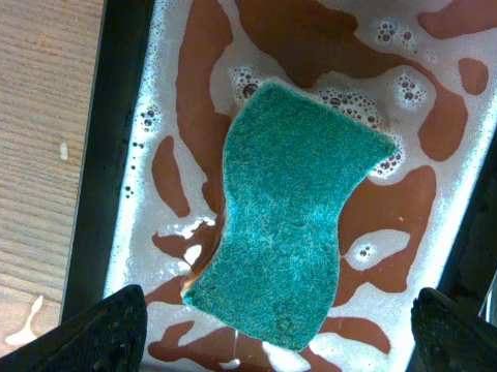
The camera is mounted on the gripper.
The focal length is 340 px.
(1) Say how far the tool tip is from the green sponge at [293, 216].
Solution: 0.065 metres
